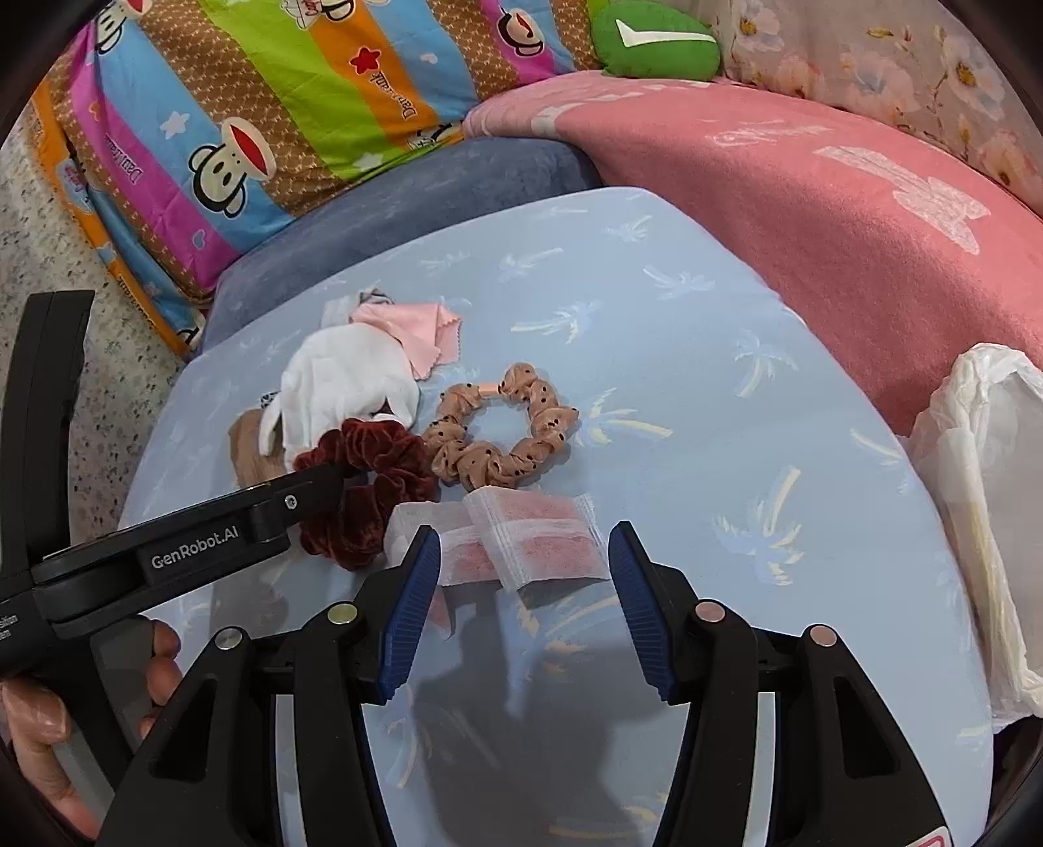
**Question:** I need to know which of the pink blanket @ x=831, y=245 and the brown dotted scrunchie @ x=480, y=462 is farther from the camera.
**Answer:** the pink blanket

